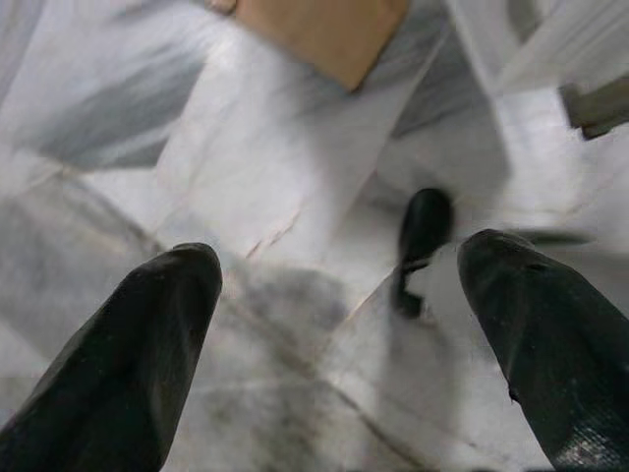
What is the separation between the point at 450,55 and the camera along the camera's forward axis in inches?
22.58

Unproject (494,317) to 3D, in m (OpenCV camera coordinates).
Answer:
(0.038, 0.017, 0.085)

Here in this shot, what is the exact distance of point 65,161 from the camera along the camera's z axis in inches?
27.17

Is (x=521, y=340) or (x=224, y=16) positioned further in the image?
(x=224, y=16)

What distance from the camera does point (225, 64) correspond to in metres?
0.63

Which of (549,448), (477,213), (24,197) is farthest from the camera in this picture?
(24,197)

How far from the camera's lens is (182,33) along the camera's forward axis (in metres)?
0.64

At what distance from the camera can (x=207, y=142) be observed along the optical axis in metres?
0.65

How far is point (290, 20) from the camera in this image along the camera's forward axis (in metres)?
0.60

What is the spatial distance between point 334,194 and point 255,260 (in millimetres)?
166

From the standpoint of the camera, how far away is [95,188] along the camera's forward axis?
26.94 inches

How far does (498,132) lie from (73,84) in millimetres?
690

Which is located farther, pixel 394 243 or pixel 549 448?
pixel 394 243

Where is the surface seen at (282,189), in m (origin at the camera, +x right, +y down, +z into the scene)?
(-0.055, -0.073, 0.631)

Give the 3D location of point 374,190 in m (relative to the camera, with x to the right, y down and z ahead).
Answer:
(0.087, -0.069, 0.607)

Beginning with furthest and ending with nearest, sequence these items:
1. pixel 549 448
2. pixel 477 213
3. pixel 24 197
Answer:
1. pixel 24 197
2. pixel 477 213
3. pixel 549 448

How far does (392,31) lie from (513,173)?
0.27 meters

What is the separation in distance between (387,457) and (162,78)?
0.70m

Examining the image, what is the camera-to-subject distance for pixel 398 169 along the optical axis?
1.963 ft

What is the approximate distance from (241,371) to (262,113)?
0.42m

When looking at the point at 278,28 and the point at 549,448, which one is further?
the point at 278,28

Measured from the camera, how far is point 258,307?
2.135 feet

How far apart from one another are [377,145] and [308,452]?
0.50 metres
